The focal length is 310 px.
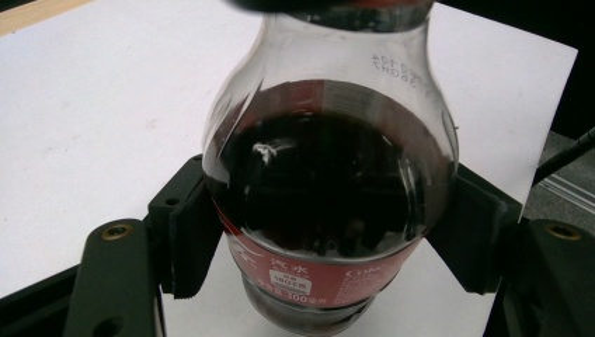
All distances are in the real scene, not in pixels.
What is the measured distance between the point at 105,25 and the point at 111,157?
0.19 meters

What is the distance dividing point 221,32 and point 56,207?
0.772 ft

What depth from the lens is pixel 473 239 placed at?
0.265 ft

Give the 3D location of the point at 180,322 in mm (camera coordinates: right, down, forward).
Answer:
(-67, 87, 171)

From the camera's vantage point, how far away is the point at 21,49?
0.993 ft

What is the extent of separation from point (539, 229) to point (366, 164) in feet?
0.14

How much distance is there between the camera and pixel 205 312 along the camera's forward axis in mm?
175

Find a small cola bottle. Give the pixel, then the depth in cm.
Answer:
(330, 197), 6.5 cm

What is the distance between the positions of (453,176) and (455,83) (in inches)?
10.78

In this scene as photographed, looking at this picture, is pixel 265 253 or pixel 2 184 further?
pixel 2 184

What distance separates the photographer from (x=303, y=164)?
0.213ft

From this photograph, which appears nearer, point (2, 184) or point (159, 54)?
point (2, 184)

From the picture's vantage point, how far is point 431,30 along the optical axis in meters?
0.37

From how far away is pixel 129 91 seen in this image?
27.7 centimetres

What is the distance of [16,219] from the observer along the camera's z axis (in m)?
0.20

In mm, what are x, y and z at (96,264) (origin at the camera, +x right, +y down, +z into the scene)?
(-41, 19, 61)

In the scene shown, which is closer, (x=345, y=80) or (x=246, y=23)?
(x=345, y=80)

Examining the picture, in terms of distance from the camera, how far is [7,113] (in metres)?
0.25
